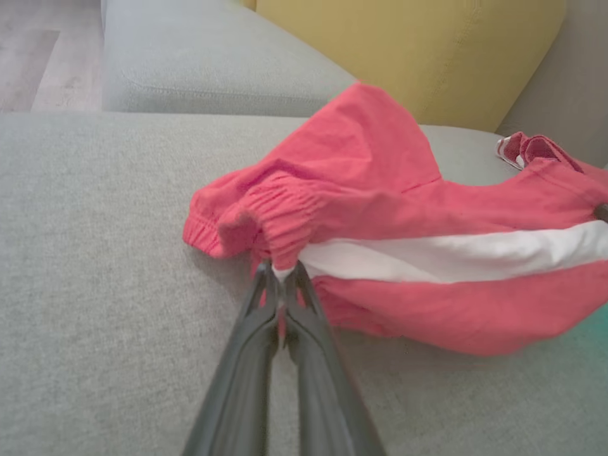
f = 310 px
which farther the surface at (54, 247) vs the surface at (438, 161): surface at (438, 161)
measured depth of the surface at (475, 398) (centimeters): 16.1
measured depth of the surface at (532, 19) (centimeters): 64.4
